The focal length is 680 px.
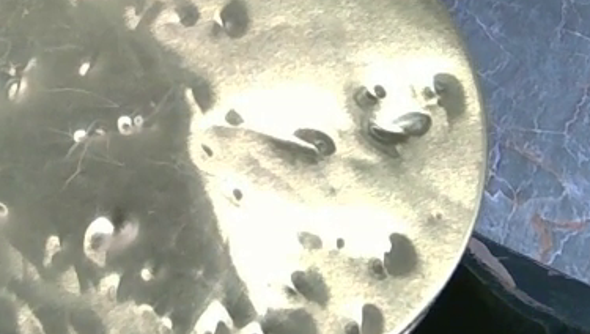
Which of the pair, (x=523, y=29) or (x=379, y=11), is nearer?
(x=379, y=11)

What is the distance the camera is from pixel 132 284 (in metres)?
0.080

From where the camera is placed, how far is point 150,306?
80 millimetres

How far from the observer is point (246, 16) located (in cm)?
9.6

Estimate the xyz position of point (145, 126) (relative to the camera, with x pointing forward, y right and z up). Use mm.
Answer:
(88, -20, 5)

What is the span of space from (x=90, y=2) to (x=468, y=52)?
54 mm

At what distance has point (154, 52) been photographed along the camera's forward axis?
0.302ft

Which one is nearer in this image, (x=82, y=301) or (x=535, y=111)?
(x=82, y=301)

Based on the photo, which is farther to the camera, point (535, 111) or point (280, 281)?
point (535, 111)

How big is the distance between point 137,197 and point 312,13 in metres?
0.037

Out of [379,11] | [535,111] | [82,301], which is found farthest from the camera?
[535,111]

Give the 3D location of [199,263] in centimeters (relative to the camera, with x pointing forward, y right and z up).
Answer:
(8.2, -1.2, -1.2)

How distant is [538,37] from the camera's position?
191 millimetres

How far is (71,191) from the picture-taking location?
0.083 meters

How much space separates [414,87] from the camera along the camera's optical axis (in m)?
0.096

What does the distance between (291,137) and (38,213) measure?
0.111 ft

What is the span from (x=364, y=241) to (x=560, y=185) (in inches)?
4.09

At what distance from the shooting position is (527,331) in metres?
0.079

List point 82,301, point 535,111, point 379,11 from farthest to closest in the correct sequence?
point 535,111 > point 379,11 > point 82,301

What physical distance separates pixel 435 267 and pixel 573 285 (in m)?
0.022

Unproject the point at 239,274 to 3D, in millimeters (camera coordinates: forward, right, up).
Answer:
(83, -7, -13)

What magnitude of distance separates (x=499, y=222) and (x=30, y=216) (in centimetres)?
11.8

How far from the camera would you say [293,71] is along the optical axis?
3.70 inches
